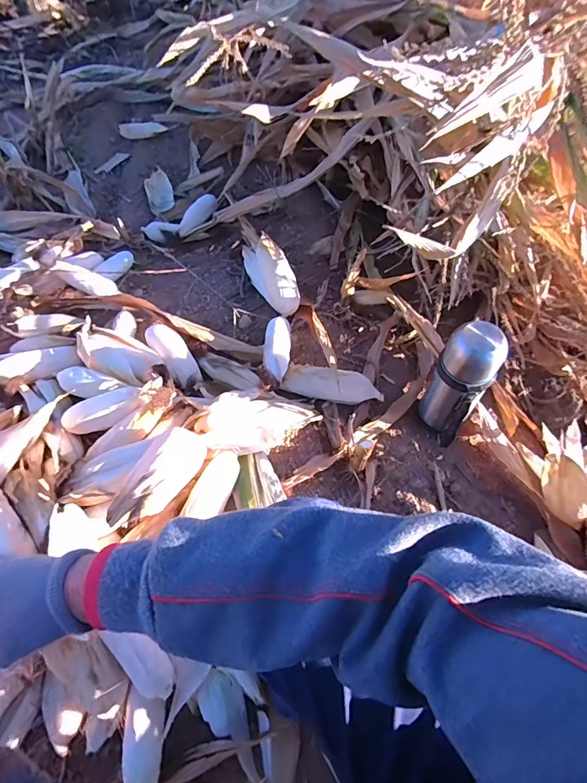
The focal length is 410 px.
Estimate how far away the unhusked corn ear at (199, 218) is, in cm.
119.8
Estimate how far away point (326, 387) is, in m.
0.831
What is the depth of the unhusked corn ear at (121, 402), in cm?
75.2
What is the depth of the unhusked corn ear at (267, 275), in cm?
97.1
